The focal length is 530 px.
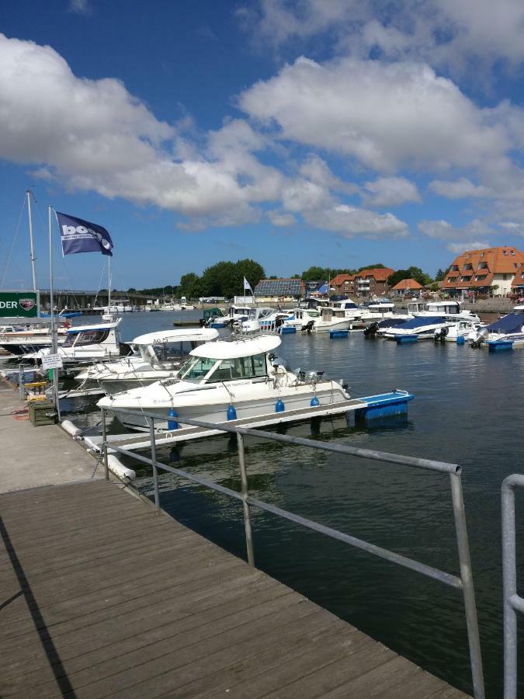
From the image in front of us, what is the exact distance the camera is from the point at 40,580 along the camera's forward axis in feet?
16.0

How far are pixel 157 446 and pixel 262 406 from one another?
13.1ft

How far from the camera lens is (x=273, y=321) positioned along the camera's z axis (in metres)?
67.3

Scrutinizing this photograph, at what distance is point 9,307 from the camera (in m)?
16.8

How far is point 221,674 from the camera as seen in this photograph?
10.9ft

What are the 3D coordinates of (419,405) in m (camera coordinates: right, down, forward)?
(6.77, 2.38, 22.81)

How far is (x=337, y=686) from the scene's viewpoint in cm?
318

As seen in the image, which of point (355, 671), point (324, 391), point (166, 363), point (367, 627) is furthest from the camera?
point (166, 363)

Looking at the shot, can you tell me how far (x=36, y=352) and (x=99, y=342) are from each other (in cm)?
628

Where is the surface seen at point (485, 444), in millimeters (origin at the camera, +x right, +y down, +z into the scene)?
(6874, 2924, 16328)

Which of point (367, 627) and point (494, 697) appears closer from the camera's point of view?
point (494, 697)

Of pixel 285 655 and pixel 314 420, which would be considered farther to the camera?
pixel 314 420

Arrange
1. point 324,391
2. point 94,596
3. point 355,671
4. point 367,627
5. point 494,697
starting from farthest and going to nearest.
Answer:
point 324,391
point 367,627
point 494,697
point 94,596
point 355,671

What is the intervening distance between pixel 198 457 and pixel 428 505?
23.5 ft

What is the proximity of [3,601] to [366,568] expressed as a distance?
5.91m

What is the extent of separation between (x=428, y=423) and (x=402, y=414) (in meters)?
1.02

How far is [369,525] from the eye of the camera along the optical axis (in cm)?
1051

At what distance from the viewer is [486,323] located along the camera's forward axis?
68312mm

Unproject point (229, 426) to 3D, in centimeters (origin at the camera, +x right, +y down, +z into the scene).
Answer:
(-31, 72, 498)

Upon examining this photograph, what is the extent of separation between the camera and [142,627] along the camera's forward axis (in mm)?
3945

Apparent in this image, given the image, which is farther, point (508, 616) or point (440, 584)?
point (440, 584)

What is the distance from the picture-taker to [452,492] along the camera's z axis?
288 cm

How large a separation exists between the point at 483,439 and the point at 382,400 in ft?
12.9
